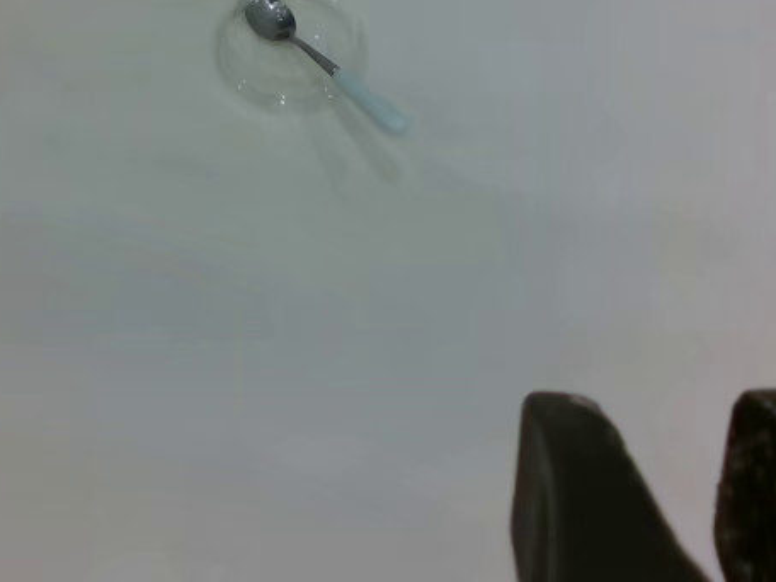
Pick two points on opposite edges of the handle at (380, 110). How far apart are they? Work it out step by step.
Real span ≈ 5.3 cm
Opposite edges: (337, 70), (405, 132)
Apparent span = √((405 - 337)² + (132 - 70)²) = 92 px
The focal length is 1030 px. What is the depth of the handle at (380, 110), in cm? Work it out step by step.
Distance = focal length · real span / apparent span = 1030 · 5.3 / 92 = 59.3 cm
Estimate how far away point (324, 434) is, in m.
0.47
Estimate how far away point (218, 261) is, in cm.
51.9
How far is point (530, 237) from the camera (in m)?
0.53
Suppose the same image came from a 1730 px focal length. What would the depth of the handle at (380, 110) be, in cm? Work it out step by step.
Distance = focal length · real span / apparent span = 1730 · 5.3 / 92 = 99.7 cm
